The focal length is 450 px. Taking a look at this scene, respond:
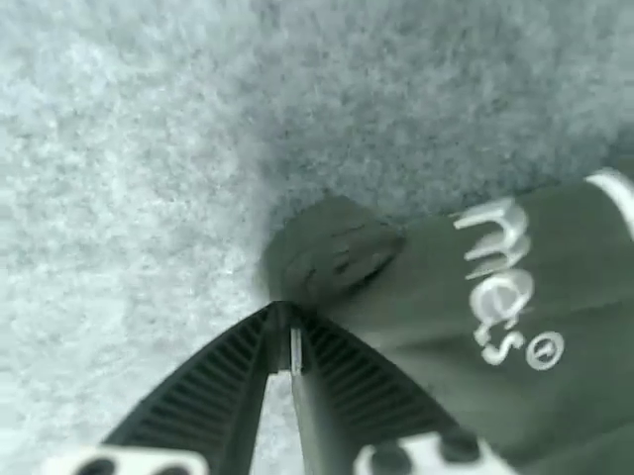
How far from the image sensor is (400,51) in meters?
0.111

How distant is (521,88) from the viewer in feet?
0.377

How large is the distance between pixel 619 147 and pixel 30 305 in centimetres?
17.5

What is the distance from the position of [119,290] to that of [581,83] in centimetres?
14.0

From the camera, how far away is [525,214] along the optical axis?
0.120 m

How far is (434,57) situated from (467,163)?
0.029m

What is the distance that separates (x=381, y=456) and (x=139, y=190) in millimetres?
91

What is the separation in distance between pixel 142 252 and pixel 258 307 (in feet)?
0.124

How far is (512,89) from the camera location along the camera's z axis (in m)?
0.115

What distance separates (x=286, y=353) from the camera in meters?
0.121

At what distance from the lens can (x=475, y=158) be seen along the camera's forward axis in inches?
4.78

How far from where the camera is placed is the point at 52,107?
11.4 centimetres

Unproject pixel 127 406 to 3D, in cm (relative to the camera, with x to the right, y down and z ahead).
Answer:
(-6.5, 5.8, 15.4)

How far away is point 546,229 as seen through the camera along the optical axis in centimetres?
12.0

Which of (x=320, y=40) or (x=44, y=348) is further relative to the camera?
(x=44, y=348)

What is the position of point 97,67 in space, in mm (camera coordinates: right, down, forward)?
(-54, -42, 110)

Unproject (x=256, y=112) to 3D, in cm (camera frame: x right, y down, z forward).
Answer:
(-1.6, -3.3, 11.6)

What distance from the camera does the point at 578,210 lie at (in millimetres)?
120

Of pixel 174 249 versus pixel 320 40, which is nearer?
pixel 320 40

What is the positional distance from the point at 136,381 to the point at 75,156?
0.076m

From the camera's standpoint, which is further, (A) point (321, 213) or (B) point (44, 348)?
(B) point (44, 348)
